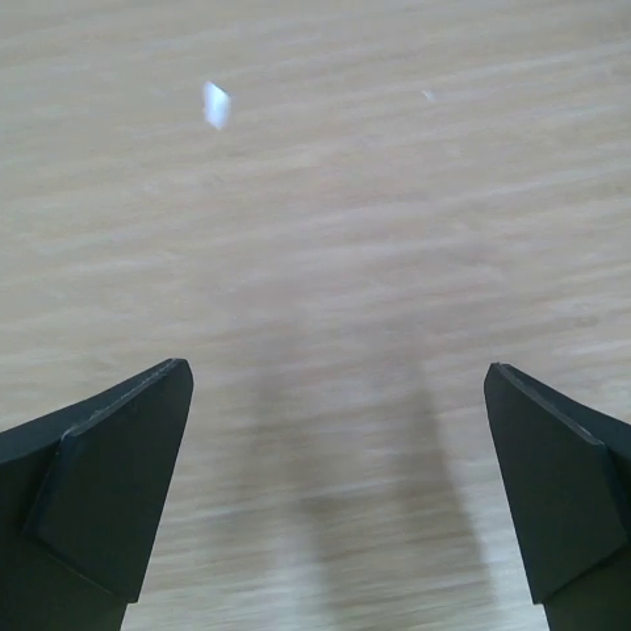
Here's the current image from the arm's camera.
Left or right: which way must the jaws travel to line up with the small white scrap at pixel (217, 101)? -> left
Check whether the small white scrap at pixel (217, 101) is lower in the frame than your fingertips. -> no
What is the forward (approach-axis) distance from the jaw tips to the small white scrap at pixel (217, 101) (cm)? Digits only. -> 19.0
